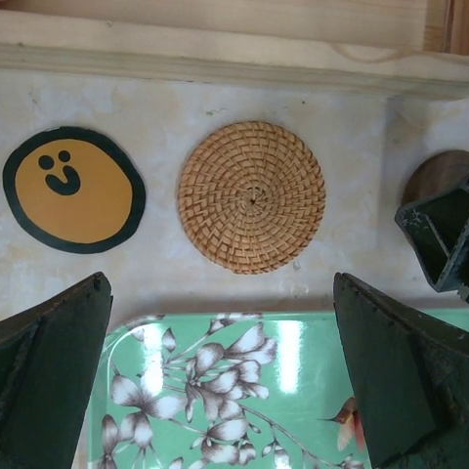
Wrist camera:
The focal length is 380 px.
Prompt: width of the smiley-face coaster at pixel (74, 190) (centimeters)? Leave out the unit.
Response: 8.3

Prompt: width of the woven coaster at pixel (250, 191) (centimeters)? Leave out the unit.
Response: 10.7

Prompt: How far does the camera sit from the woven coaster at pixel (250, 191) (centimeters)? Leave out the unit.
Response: 27.1

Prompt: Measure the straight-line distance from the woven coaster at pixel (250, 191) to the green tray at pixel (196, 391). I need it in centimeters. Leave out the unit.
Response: 15.4

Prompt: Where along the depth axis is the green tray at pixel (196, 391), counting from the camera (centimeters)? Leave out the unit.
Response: 28.5

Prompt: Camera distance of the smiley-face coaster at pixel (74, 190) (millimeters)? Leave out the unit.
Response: 252

